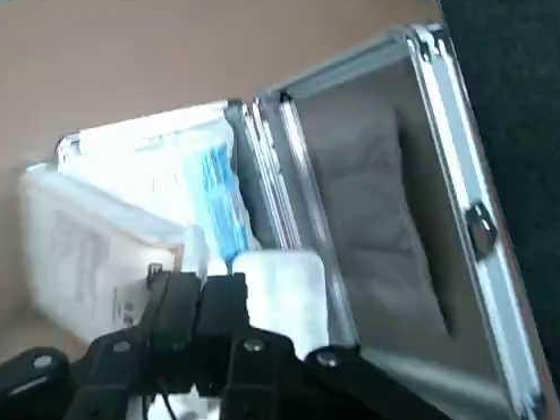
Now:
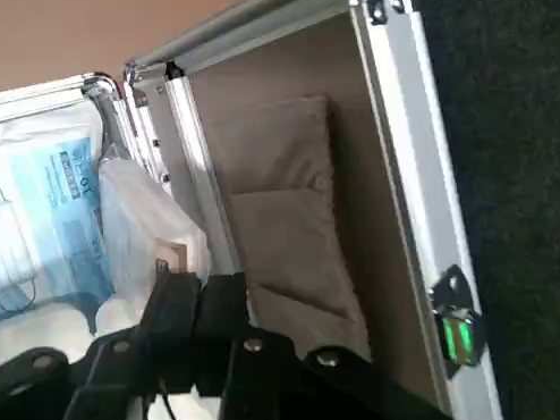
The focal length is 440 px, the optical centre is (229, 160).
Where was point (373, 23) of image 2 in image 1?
[425, 63]
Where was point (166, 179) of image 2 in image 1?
[279, 171]
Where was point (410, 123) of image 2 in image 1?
[446, 115]
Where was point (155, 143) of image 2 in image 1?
[272, 146]
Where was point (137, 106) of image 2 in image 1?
[261, 121]
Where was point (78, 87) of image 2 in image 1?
[223, 108]
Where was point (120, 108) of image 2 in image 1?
[250, 122]
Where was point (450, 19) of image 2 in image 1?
[494, 58]
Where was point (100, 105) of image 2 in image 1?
[234, 121]
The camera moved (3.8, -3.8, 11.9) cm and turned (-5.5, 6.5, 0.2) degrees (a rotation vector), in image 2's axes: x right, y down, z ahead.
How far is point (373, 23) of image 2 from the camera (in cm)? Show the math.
Match in image 1: (425, 63)
Lens distortion: small
With the camera's turn undone = (425, 63) rotated by (5.5, -6.5, -0.2) degrees = (372, 22)
Disparity in x = 372 - 373 = -1 px, too small to triangulate
Depth by eye: about 12.6 cm
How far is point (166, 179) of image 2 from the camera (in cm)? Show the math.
Match in image 1: (279, 171)
Lens distortion: small
With the camera's turn undone = (279, 171) rotated by (5.5, -6.5, -0.2) degrees = (229, 129)
Disparity in x = 229 - 166 = 63 px
Pixels from centre = 229 - 229 = 0 px
Depth = (focal length * move right - pixels from centre * move ahead) / disparity = (440 * 3.8 - 0 * 11.9) / 63 = (1672 - 0) / 63 = 1672 / 63 = 26.5 cm
